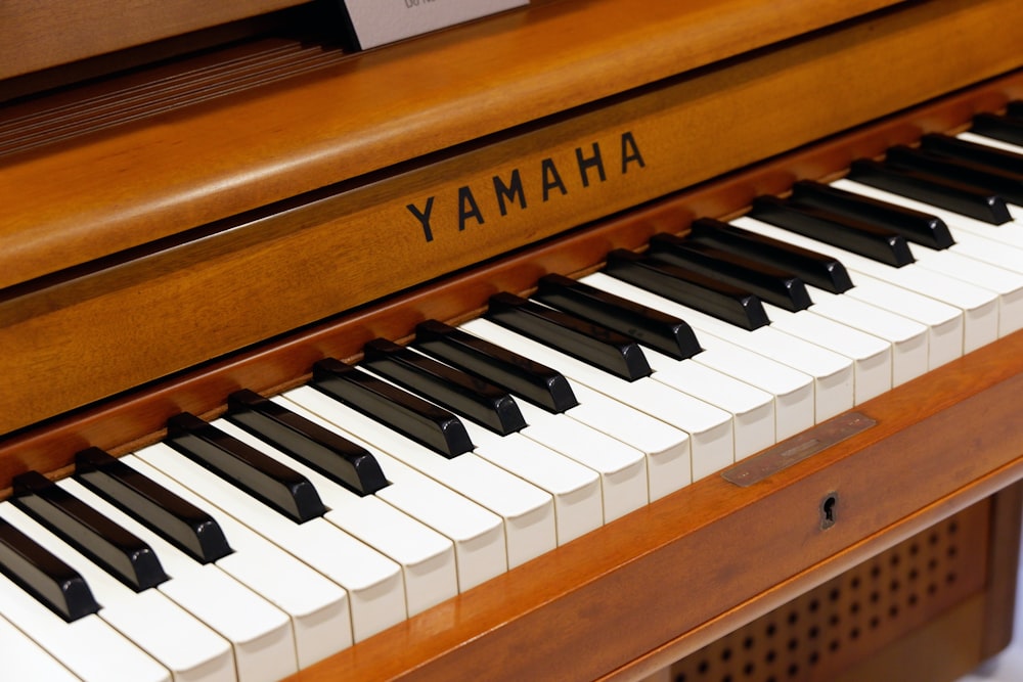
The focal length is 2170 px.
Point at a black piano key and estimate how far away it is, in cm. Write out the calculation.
Position in the image: (620, 316)
Opposite edges: (538, 283), (700, 349)
Apparent span = sqrt((700 - 538)^2 + (349 - 283)^2) = 175 px
Actual span: about 8.0 cm
Distance from the camera = focal length * actual span / apparent span = 2170 * 8.0 / 175 = 99.2 cm
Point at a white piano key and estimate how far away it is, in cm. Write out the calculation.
Position in the image: (454, 474)
Opposite edges: (295, 389), (557, 536)
Apparent span = sqrt((557 - 295)^2 + (536 - 389)^2) = 300 px
Actual span: about 12.2 cm
Distance from the camera = focal length * actual span / apparent span = 2170 * 12.2 / 300 = 88.2 cm
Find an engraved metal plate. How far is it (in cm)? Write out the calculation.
Position in the image: (797, 449)
Opposite edges: (725, 480), (866, 416)
Apparent span = sqrt((866 - 725)^2 + (480 - 416)^2) = 155 px
Actual span: about 6.7 cm
Distance from the camera = focal length * actual span / apparent span = 2170 * 6.7 / 155 = 93.8 cm
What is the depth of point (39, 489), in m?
0.892
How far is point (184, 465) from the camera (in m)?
0.913
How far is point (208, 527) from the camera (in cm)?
84.9
